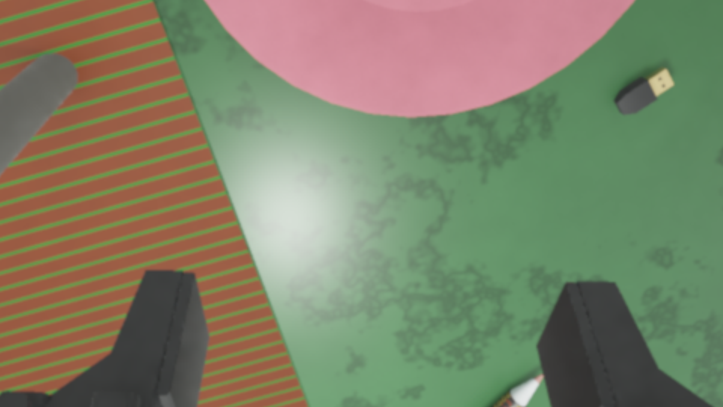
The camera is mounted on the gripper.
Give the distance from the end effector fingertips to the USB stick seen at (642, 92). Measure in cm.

Approximately 30.4cm

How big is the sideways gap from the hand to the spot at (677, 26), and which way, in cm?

18.5cm right

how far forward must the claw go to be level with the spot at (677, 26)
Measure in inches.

Approximately 9.6in

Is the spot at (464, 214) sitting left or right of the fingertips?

Right

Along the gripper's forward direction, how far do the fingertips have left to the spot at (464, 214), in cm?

Approximately 19.3cm

